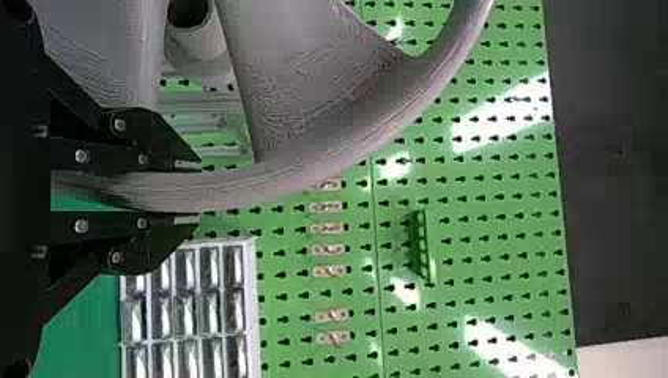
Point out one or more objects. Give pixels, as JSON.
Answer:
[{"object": "wheel", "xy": [315, 169]}]

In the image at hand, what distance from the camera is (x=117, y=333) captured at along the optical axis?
56.2cm

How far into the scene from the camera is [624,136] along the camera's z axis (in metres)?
1.074

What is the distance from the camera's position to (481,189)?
793 mm

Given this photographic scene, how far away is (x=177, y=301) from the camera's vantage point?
1.831 ft

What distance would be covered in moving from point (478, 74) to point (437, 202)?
1.087 feet

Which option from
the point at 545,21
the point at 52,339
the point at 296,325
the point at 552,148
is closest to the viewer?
the point at 52,339

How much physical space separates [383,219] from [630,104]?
3.193ft

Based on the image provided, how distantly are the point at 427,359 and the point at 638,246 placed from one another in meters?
0.829

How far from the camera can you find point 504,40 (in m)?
0.837

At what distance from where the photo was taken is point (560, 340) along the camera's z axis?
2.582 feet

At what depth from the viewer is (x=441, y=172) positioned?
78.4 cm

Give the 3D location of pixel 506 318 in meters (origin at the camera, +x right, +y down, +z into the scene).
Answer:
(0.401, 0.297, 0.791)

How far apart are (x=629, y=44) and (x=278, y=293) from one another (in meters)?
1.343

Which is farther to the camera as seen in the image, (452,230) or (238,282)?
(452,230)

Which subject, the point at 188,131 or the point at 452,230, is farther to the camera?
the point at 452,230

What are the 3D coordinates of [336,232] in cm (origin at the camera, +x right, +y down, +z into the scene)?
(0.2, 8.7, 73.8)

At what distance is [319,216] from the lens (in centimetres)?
73.6
